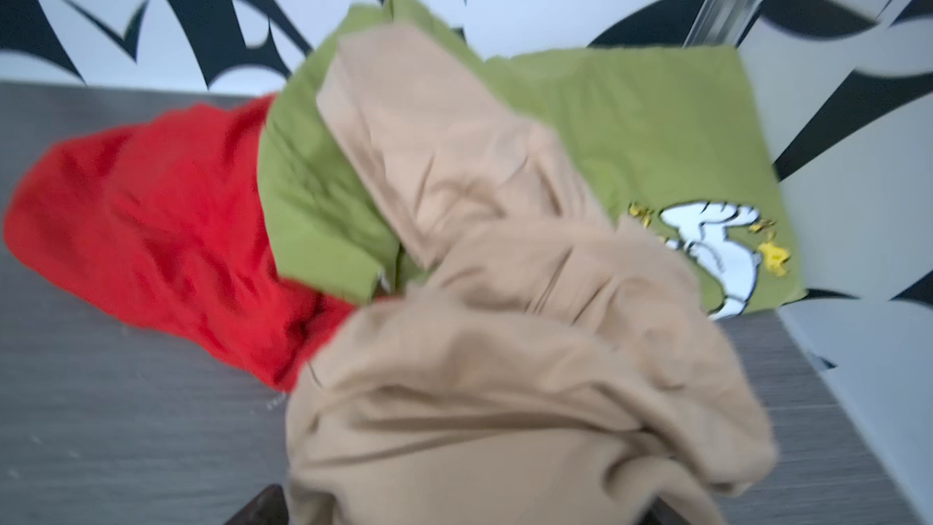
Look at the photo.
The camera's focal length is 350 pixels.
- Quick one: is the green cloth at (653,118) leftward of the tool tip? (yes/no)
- no
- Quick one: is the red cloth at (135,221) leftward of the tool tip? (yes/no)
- yes
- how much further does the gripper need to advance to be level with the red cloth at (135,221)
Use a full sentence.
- Measured along the approach axis, the fingertips are short of the red cloth at (135,221) by 15.1 cm.
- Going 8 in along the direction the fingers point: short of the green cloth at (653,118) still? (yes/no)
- yes
